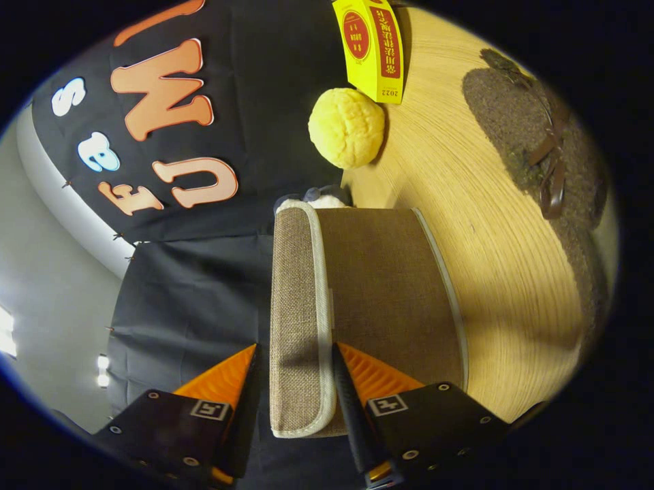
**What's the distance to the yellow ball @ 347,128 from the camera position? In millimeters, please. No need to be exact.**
299 mm

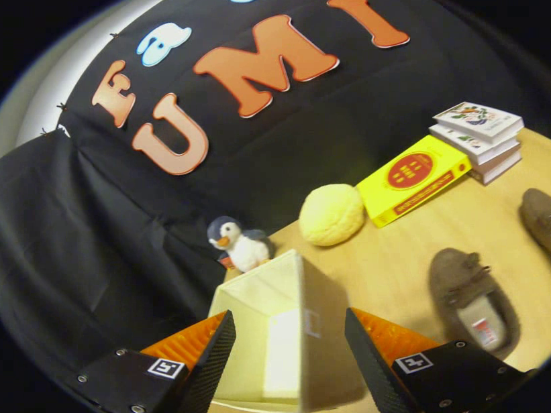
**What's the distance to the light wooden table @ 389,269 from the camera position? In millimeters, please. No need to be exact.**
348 mm

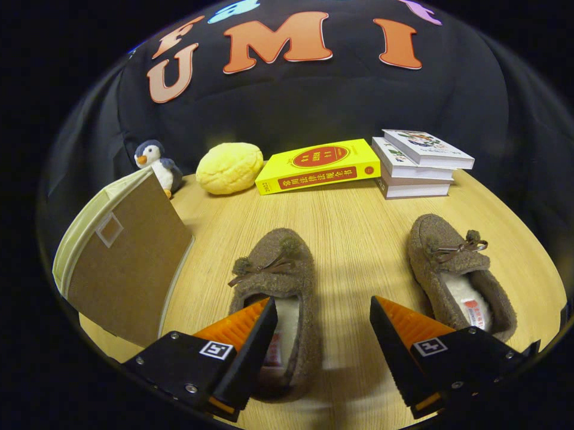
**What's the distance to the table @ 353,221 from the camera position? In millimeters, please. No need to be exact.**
318 mm

